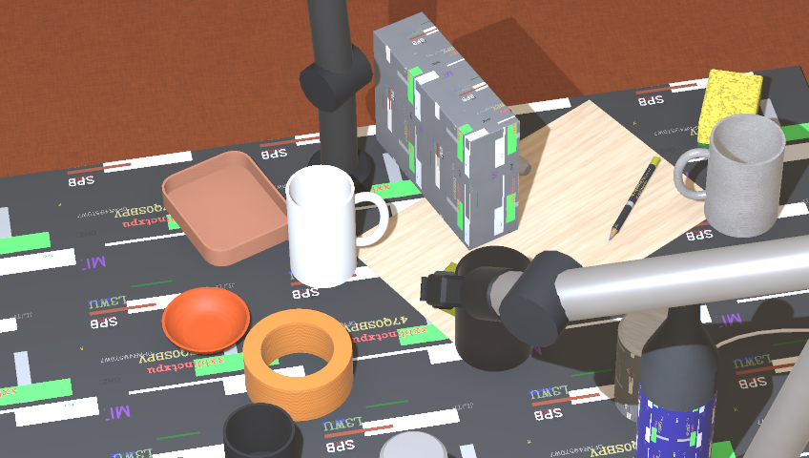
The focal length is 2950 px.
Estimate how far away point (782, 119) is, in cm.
334.5
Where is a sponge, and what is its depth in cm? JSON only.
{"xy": [727, 99], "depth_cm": 331.3}
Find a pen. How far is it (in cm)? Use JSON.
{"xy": [634, 197], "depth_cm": 324.9}
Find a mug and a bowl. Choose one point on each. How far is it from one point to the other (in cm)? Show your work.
Mug: pixel (326, 225), depth ≈ 310.3 cm
Bowl: pixel (205, 320), depth ≈ 313.7 cm
Offset across the image ≈ 16.4 cm
Depth offset = 313.7 - 310.3 = 3.4 cm
Straight-line distance = √(offset across the image² + depth offset²) = √(16.4² + 3.4²) = 16.7 cm
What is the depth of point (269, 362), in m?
3.09
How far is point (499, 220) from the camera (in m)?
3.20
